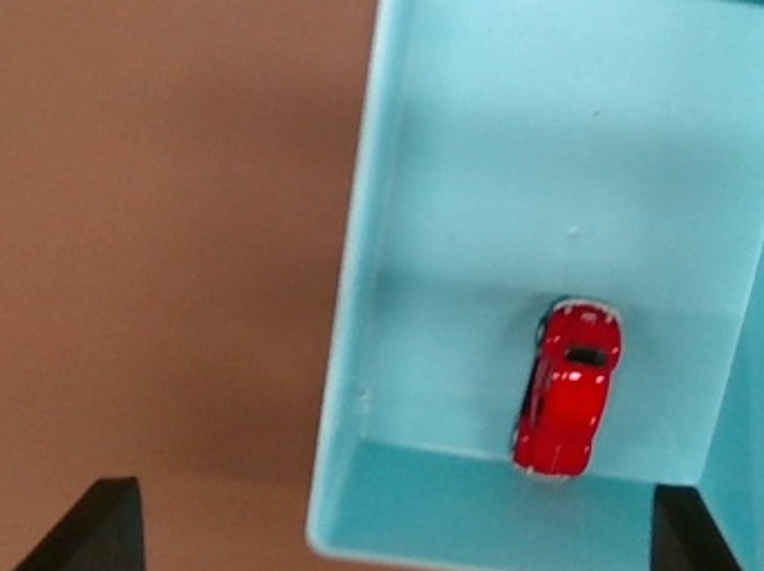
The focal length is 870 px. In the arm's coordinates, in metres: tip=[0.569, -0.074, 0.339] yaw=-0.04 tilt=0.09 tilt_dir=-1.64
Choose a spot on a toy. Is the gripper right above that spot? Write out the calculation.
Toy: at (567, 386)
Where the gripper would land: (438, 176)
Error right in the image ≈ 0.070 m
Error up in the image ≈ -0.112 m
Image right, in the arm's axes = (cos(yaw), sin(yaw)) = (cos(-0.04), sin(-0.04)) = (0.999, -0.040)
Image up, in the arm's axes = (-sin(yaw), cos(yaw)) = (0.040, 0.999)
Move = error right × image right + error up × image up = 0.070 × (0.999, -0.040) + (-0.112) × (0.040, 0.999) = (0.065, -0.115) m
Goal = tip + move = (0.569, -0.074) + (0.065, -0.115) = (0.634, -0.189) m
Length of the move = √(0.065² + (-0.115)²) = 0.132 m
Lined up (within 0.02 m)? 0.132 ≥ 0.02, so no
